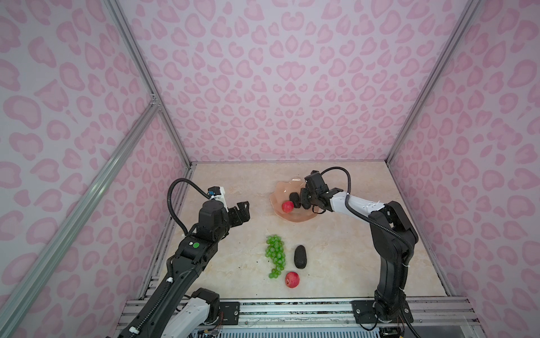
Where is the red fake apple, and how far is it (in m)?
(292, 280), 0.777 m
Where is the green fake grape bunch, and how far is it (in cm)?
(275, 251), 85.0 cm
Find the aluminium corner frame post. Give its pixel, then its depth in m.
(135, 48), 0.787 m
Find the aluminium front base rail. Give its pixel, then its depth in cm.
(297, 313), 75.9 cm
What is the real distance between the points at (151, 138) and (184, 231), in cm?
57.7
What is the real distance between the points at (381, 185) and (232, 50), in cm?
96.1
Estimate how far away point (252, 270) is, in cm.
84.9
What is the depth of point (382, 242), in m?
0.53
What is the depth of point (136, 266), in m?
0.84
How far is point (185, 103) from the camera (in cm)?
98.7
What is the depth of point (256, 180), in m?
1.15
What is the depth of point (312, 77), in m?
0.91
